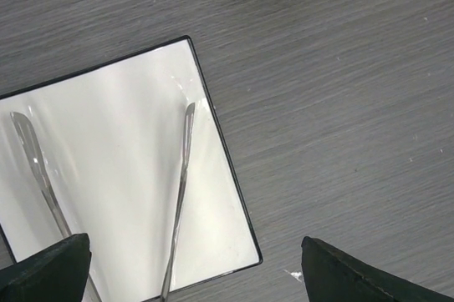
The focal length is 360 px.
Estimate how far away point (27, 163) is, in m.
0.315
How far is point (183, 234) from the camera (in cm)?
33.8
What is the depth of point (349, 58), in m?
0.347
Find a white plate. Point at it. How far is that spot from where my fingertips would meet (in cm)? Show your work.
Where the fingertips would meet: at (194, 242), depth ≈ 14.9 cm
White plate: at (105, 113), depth ≈ 31.6 cm
Ahead = object depth − fingertip depth = 31.6 − 14.9 = 16.7 cm
Right of the fingertips ≈ -8.0 cm
Down from the fingertips ≈ -9.3 cm
Distance = √(ahead² + right² + down²) = √(16.7² + (-8.0)² + (-9.3)²) = 20.7 cm
